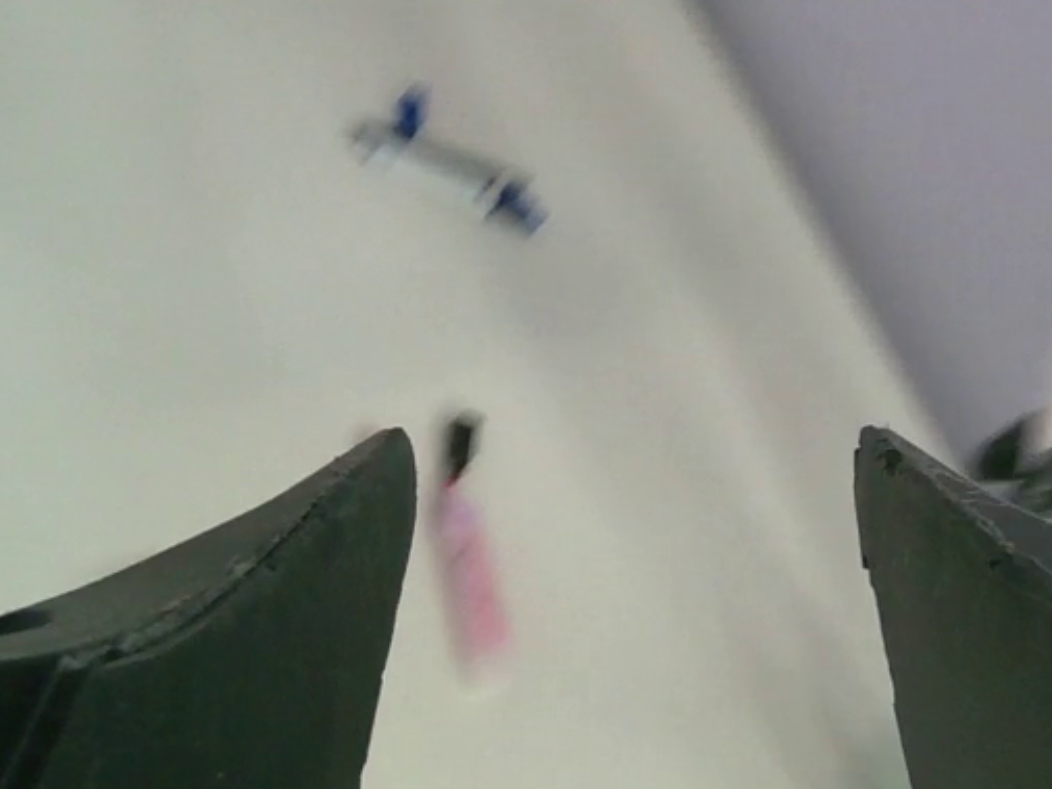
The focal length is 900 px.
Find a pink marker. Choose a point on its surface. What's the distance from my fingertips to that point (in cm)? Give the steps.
Where the fingertips would meet: pixel (634, 447), depth ≈ 14.9 cm
Pink marker: pixel (465, 550), depth ≈ 44.0 cm
Forward = object depth - fingertip depth = 44.0 - 14.9 = 29.1 cm
Right of the fingertips ≈ -8.6 cm
Down from the fingertips ≈ 8.5 cm
Distance = sqrt(forward^2 + right^2 + down^2) = sqrt(29.1^2 + (-8.6)^2 + 8.5^2) = 31.5 cm
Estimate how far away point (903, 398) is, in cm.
75.7
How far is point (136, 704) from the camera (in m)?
0.067
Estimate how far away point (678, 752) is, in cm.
46.2
